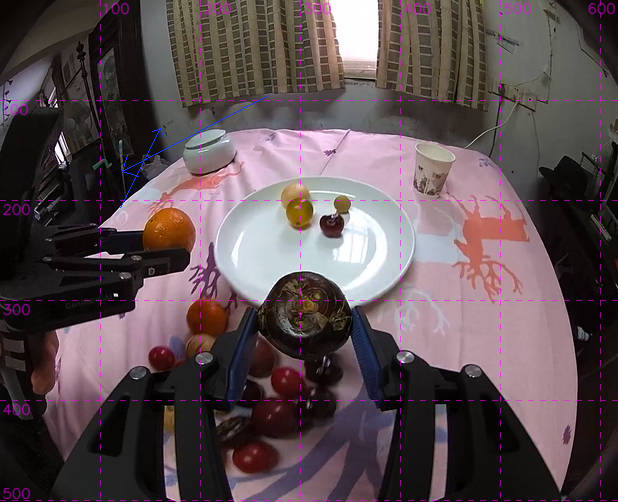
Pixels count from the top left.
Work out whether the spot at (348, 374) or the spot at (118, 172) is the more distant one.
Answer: Depth comparison of the spot at (348, 374) and the spot at (118, 172): the farther is the spot at (118, 172).
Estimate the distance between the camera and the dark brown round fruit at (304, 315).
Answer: The dark brown round fruit at (304, 315) appears at a camera distance of 107 millimetres.
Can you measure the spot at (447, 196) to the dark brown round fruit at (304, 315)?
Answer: The 3D distance between the spot at (447, 196) and the dark brown round fruit at (304, 315) comes to 387 millimetres.
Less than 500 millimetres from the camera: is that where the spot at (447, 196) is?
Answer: yes
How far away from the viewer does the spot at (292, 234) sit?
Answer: The spot at (292, 234) is at a depth of 331 millimetres.
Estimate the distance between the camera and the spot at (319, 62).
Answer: The estimated depth of the spot at (319, 62) from the camera is 744 millimetres.
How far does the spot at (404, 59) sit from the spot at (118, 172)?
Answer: Measured point to point, the spot at (118, 172) and the spot at (404, 59) are 1930 millimetres apart.
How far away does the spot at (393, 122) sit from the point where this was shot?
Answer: The spot at (393, 122) sits 915 millimetres from the camera.
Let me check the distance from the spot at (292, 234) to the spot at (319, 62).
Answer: The distance from the spot at (292, 234) to the spot at (319, 62) is 859 millimetres.
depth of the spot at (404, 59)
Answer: The camera sees the spot at (404, 59) at a depth of 619 millimetres.
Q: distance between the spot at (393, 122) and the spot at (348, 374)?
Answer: Between the spot at (393, 122) and the spot at (348, 374), the distance is 1068 millimetres.
